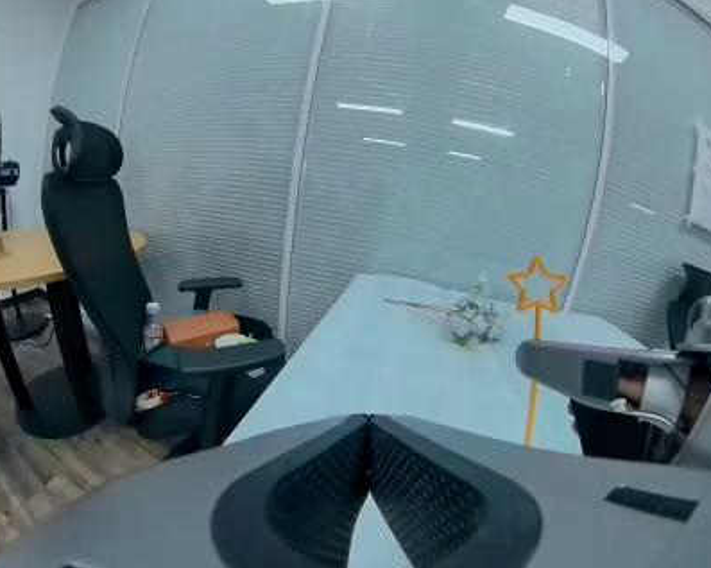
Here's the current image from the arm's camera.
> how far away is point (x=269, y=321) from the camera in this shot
114.8 cm
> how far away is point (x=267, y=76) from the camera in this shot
88.6 cm
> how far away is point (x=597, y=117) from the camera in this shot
67.8 cm
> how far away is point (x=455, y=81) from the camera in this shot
76.6 cm
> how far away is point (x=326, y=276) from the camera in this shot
103.7 cm
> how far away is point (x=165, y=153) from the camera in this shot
105.8 cm
